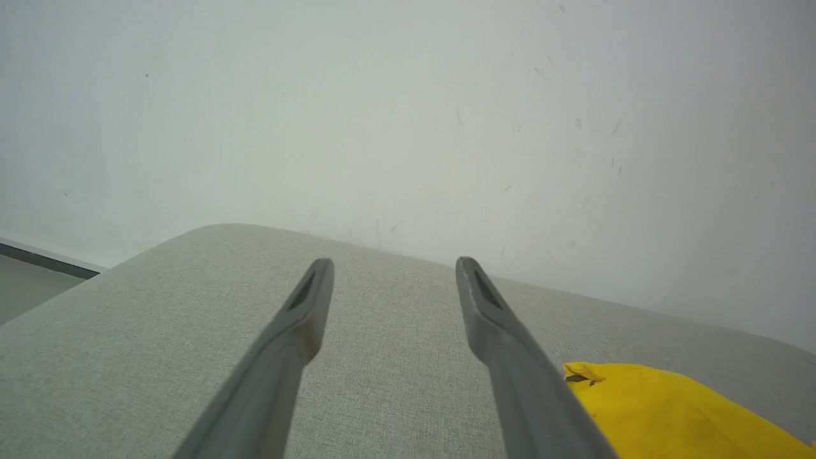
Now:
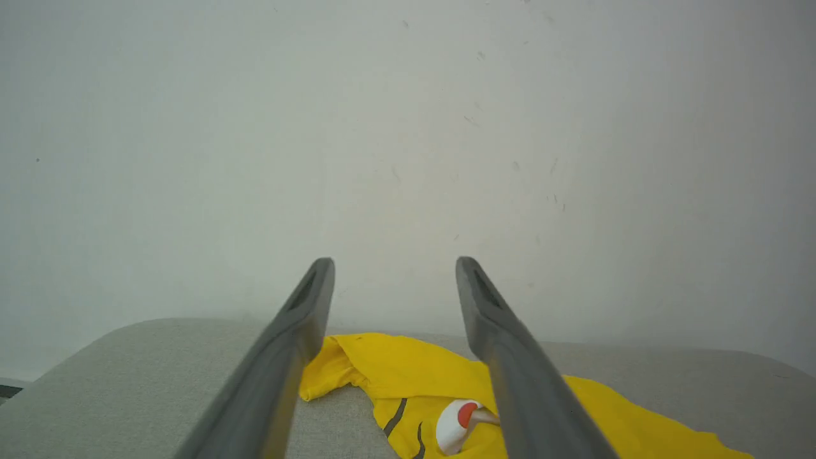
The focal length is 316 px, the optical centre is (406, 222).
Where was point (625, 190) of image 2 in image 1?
[686, 162]
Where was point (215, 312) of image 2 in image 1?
[283, 226]
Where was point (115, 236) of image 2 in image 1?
[208, 148]
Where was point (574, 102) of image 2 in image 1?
[649, 66]
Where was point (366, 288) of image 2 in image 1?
[416, 223]
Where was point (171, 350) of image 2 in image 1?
[257, 238]
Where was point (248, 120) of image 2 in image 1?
[333, 54]
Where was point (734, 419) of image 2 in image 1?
[747, 377]
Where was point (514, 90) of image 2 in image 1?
[589, 47]
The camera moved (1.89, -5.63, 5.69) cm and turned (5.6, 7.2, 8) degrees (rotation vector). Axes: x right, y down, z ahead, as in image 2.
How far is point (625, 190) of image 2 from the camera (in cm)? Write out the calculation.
In image 1: (686, 162)
Lens distortion: too large to triangulate
Depth ≈ 54.8 cm
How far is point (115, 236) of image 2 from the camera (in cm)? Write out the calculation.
In image 1: (208, 148)
Lens distortion: too large to triangulate
Depth ≈ 57.1 cm
